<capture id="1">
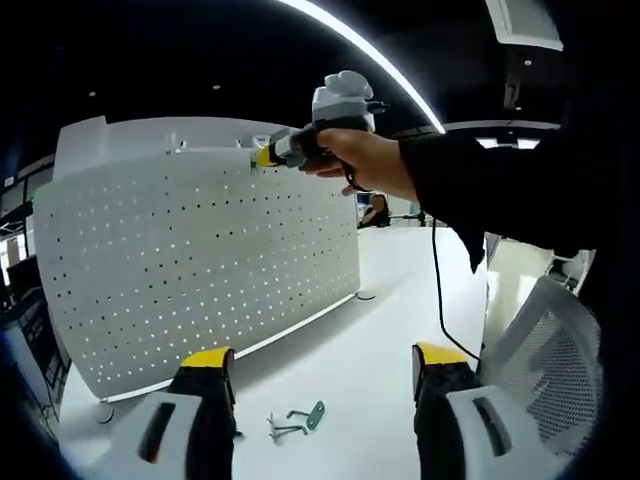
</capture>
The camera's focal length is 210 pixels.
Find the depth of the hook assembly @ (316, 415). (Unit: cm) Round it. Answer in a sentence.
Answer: I'd say 21 cm.
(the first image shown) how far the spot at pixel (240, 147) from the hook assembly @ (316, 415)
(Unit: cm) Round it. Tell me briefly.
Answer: Around 266 cm.
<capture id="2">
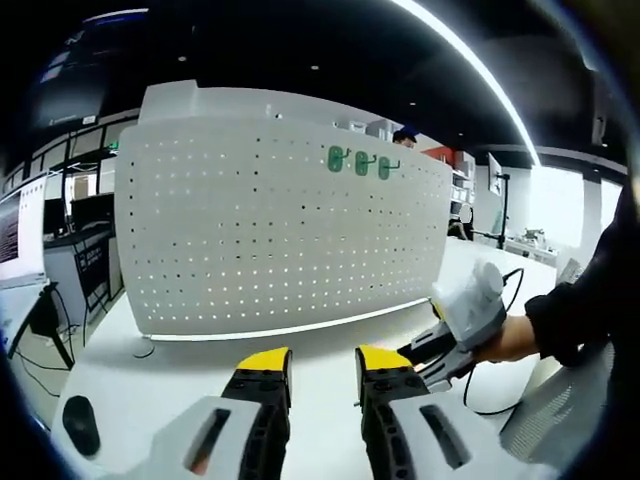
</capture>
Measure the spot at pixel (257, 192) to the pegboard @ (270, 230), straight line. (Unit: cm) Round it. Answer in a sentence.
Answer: I get 6 cm.
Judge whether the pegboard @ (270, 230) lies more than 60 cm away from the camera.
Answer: nope
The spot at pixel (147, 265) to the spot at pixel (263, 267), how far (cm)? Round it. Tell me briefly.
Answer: About 20 cm, straight-line.
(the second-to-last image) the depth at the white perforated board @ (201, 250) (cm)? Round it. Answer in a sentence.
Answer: I'd say 30 cm.
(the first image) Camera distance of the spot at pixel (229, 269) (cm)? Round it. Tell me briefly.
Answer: 33 cm from the camera.
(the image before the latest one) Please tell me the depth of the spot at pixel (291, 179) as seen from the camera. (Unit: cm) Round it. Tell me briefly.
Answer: Maybe 41 cm.
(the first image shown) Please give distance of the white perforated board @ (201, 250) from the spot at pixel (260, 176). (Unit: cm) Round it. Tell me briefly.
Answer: 17 cm or so.
